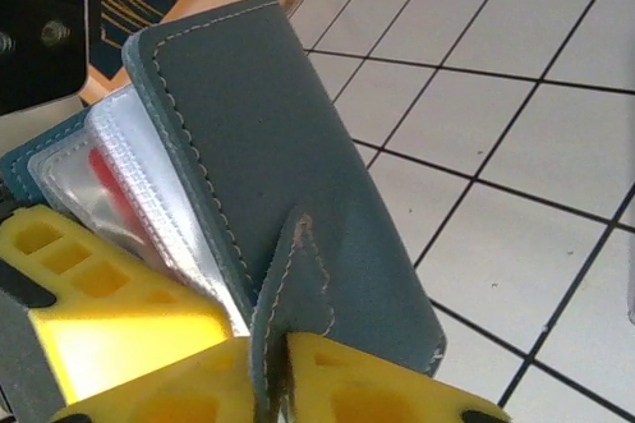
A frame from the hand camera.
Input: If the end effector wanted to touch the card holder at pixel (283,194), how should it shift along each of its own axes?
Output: 0.1 inches to the right, 0.9 inches up, 0.9 inches forward.
